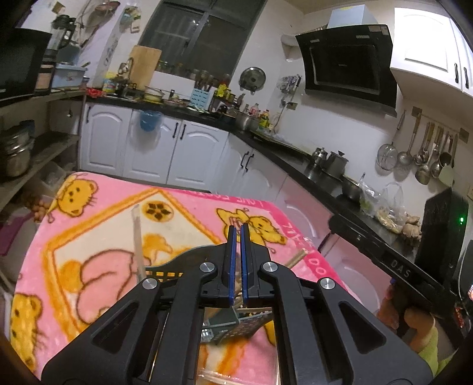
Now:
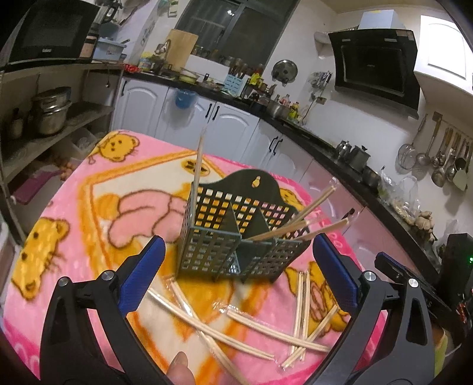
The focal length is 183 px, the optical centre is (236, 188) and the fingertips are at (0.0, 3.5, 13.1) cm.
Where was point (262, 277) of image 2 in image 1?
[237, 336]
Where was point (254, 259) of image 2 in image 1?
[226, 325]
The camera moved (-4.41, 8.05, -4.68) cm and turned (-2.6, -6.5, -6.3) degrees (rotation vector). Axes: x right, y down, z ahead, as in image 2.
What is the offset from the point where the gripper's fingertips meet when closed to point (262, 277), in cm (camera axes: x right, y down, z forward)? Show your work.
Same point in image 1: (237, 336)
Lens distortion: too large to triangulate
Depth ≈ 28.4 cm
Right of the camera ≈ 4.6 cm
Down from the camera ≈ 15.2 cm
From the fingertips = (right, down, depth) - fingertips = (4.6, 15.2, 28.4) - (0.0, 3.5, 13.1) = (4.6, 11.7, 15.3) cm
Between the fingers? no
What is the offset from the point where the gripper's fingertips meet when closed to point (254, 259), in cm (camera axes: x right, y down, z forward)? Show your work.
Same point in image 1: (226, 325)
Lens distortion: too large to triangulate
Depth ≈ 24.5 cm
Right of the camera ≈ 2.5 cm
Down from the camera ≈ 10.1 cm
From the fingertips = (right, down, depth) - fingertips = (2.5, 10.1, 24.5) - (0.0, 3.5, 13.1) = (2.5, 6.6, 11.4) cm
Between the fingers? no
